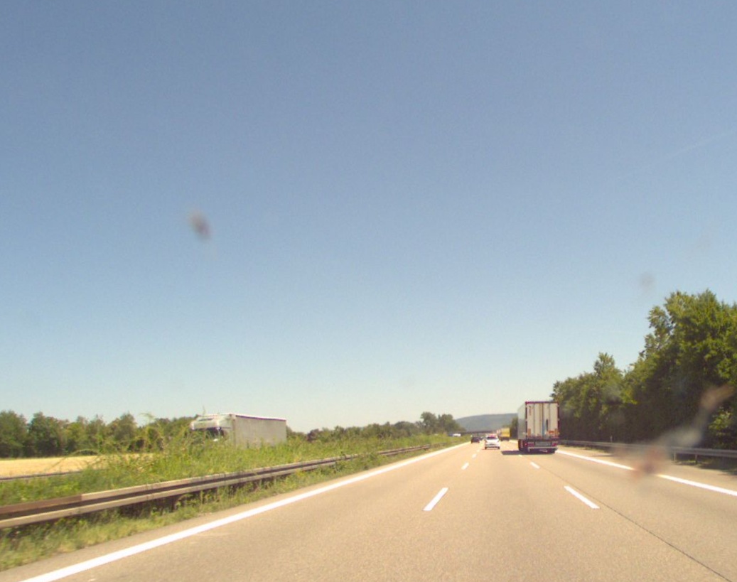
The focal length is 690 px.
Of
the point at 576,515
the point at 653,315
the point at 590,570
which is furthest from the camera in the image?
the point at 653,315

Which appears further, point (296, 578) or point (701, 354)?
point (701, 354)

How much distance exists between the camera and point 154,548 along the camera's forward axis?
9.75 metres

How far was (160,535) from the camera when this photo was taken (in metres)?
11.1

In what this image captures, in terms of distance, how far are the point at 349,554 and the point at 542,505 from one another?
6.39 metres

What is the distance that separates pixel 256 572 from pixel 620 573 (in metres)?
4.06

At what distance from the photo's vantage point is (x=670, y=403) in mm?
42946

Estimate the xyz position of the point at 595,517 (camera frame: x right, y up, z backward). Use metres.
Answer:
(4.04, -3.93, -11.33)

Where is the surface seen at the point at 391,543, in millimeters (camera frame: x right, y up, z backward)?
(328, -3563, -9517)

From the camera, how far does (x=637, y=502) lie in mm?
13681

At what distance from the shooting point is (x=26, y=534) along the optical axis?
10244 mm

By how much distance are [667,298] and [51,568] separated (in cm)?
4328

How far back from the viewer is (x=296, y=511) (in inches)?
555

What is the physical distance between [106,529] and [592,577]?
323 inches

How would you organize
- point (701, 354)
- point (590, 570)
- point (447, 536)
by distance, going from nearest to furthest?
1. point (590, 570)
2. point (447, 536)
3. point (701, 354)

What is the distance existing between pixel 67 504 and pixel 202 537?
2.10m

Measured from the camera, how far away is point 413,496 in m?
16.7

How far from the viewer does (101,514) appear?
12437 millimetres

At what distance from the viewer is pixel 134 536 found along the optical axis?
11035mm

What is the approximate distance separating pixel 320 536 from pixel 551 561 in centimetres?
410

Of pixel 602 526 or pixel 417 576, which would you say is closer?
pixel 417 576

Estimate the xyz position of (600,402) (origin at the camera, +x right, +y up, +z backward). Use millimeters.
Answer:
(26258, -12129, -74110)

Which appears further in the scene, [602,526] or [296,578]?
[602,526]
